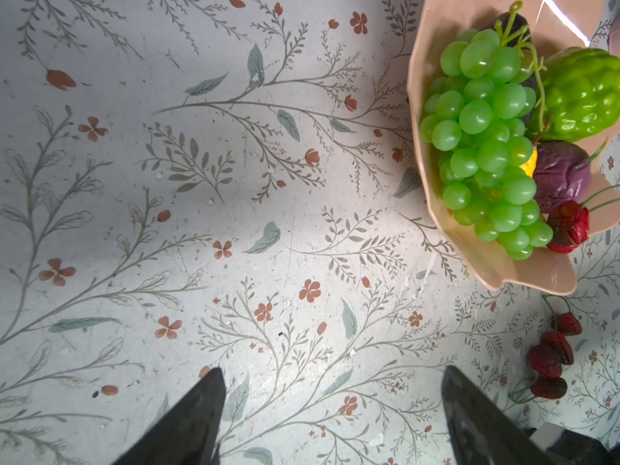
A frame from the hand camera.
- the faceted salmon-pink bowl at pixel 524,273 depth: 7.8 in
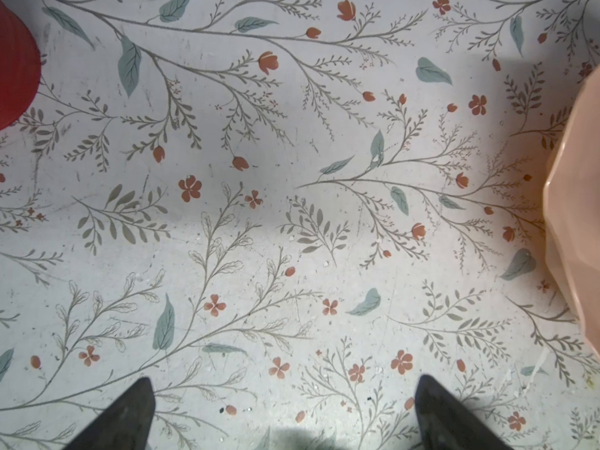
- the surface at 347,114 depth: 8.7 in
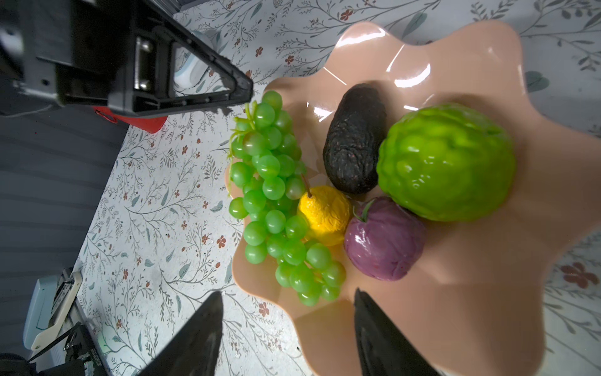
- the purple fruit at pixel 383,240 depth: 5.4 in
